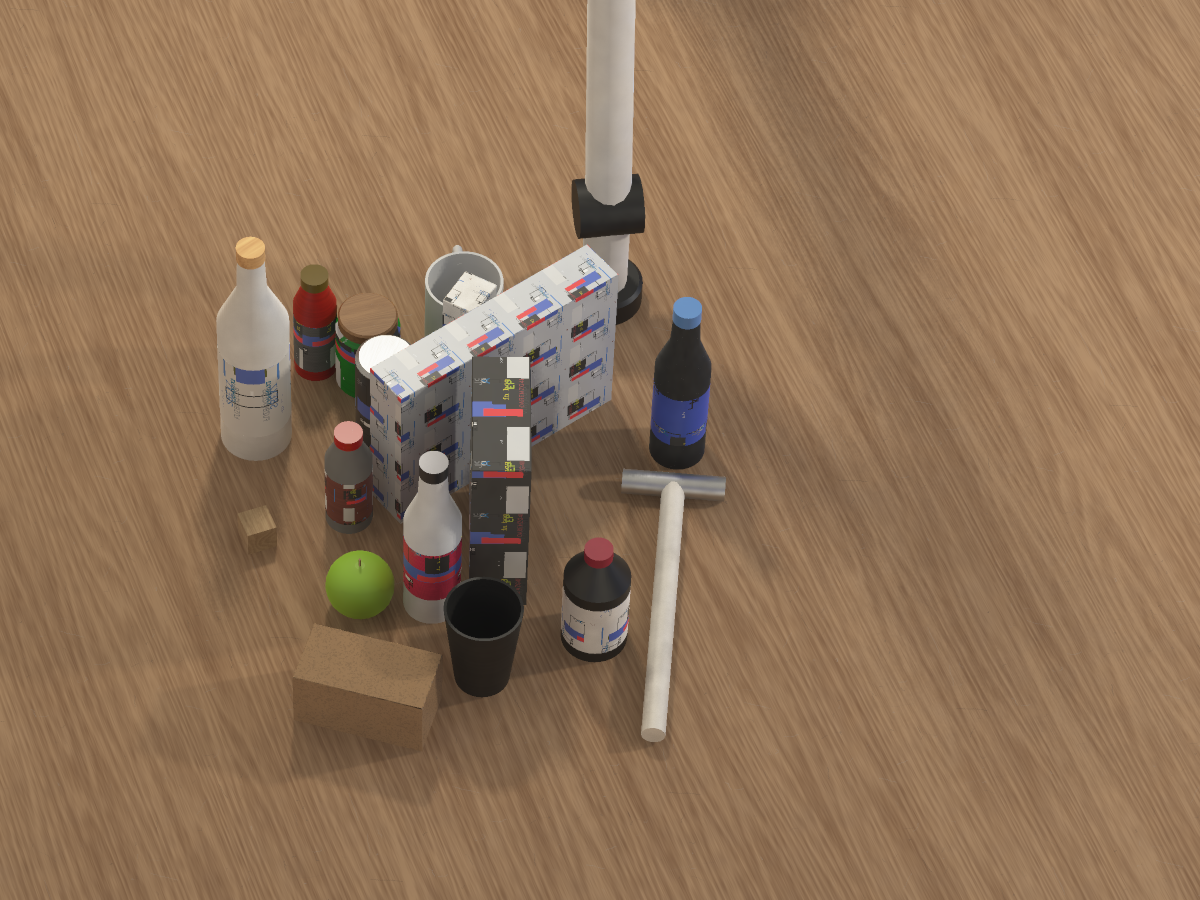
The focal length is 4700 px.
Input: The bottle at pixel <431, 542> closer than 3 meters to the lens?
Output: no
Input: In this picture, how far from the camera is point <625, 471>, in metres? Round it. Tell me briefly.
Output: Point <625, 471> sits about 5.0 meters away.
Input: How far away from the viewer does point <840, 415> sit, in metres? Round it. Tell me briefly.
Output: 5.1 meters from the camera.
